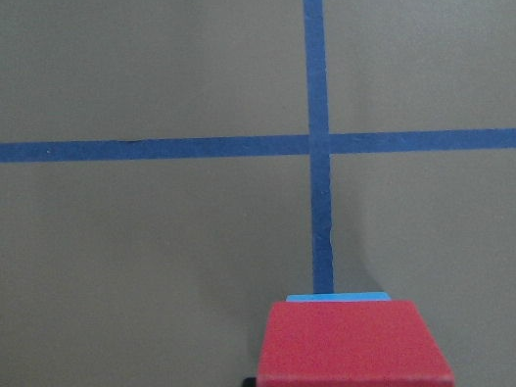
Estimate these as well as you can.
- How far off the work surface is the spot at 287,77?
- It's 0.0 centimeters up.
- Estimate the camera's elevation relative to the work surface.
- The camera is at 22.6 centimeters.
